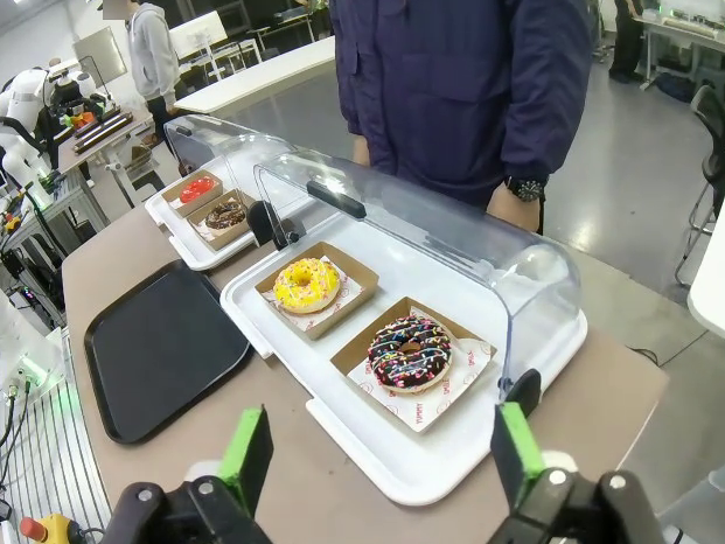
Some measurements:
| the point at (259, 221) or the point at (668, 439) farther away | The point at (668, 439) |
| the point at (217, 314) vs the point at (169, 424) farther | The point at (217, 314) |
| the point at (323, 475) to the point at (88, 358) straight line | 0.480 meters |
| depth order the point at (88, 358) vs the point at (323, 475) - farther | The point at (88, 358) |
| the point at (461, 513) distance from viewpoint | 0.339 meters |
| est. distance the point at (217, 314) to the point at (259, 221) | 0.162 meters |
